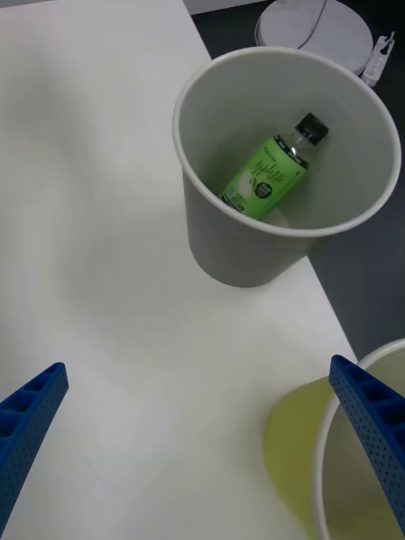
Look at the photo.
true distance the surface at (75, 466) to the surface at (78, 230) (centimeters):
30.8
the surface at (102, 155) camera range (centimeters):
56.4
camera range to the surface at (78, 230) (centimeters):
51.6
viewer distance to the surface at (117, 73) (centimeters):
62.6
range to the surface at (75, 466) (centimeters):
41.1
